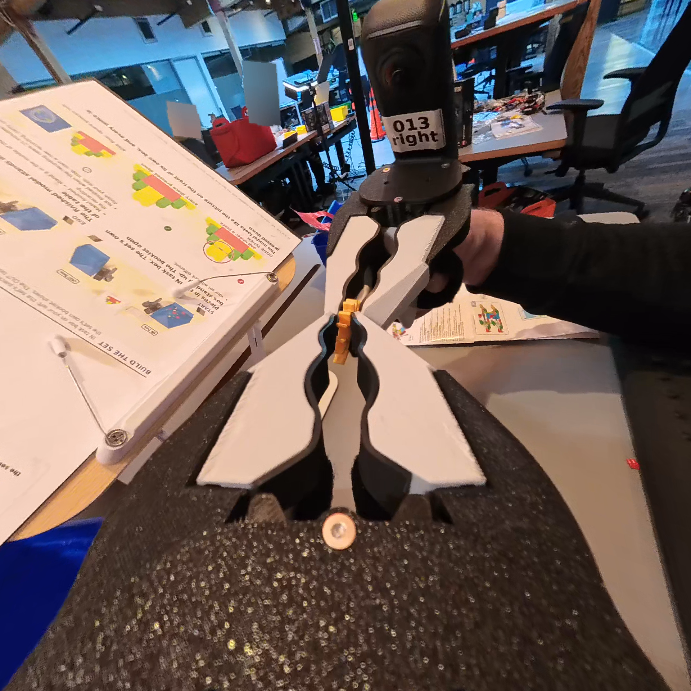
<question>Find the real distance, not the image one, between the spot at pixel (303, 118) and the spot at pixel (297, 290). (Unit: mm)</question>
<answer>2873 millimeters.</answer>
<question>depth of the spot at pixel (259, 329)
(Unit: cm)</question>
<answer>34.5 centimeters.</answer>
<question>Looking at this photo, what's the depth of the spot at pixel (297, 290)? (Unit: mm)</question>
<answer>630 millimeters.</answer>
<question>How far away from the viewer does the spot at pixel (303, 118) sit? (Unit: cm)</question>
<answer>268.9 centimeters.</answer>
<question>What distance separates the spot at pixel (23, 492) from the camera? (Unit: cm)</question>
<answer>17.6 centimeters.</answer>
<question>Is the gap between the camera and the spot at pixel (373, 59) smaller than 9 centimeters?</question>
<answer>No.</answer>
